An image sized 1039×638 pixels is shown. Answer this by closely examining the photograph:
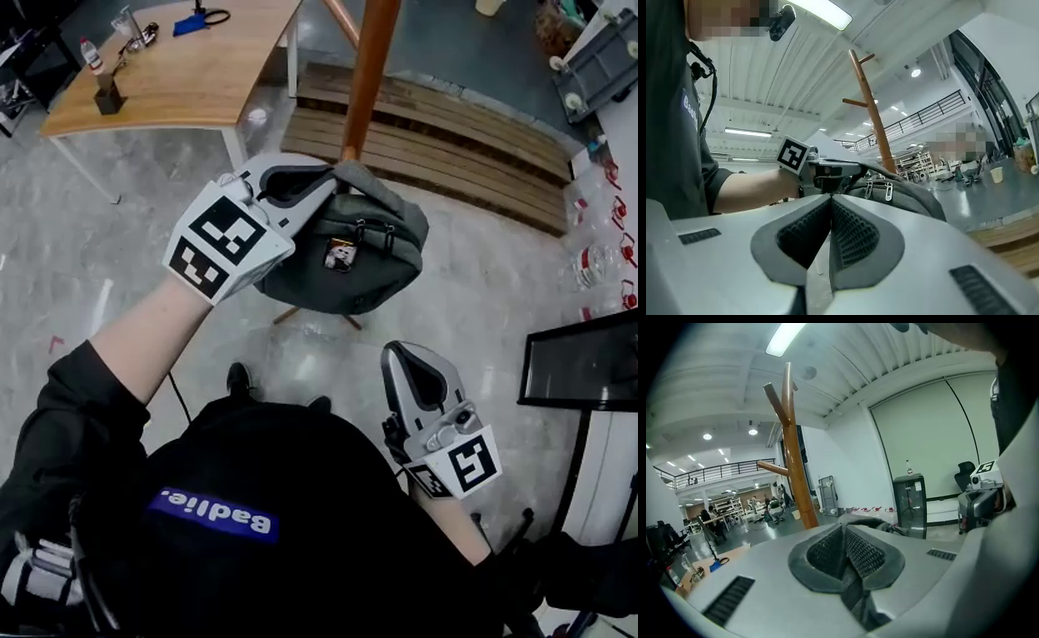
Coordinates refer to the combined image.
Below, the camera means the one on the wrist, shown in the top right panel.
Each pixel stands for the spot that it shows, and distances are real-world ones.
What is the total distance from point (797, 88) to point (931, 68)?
5.51 m

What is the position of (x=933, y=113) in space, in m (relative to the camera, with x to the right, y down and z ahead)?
(3.971, -1.758, 4.620)

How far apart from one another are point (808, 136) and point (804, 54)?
2521mm

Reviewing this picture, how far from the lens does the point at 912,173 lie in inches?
185.91

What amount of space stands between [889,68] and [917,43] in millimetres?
580

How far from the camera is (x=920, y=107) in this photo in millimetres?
4880

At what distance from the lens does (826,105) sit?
2751mm

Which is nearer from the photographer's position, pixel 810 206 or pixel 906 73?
pixel 810 206

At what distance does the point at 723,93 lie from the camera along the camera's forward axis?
5.137 feet

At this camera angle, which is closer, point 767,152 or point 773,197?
point 773,197

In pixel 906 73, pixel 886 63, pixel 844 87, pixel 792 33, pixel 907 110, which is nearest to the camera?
pixel 792 33

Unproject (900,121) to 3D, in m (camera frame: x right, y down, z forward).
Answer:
(2.662, -1.584, 5.305)

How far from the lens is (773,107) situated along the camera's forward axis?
2347 mm

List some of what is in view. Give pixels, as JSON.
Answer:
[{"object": "backpack", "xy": [903, 193]}]

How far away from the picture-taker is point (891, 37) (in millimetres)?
1277

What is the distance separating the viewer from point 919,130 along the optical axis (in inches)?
204.66

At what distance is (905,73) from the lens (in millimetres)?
4044

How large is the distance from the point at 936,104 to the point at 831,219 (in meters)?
6.42
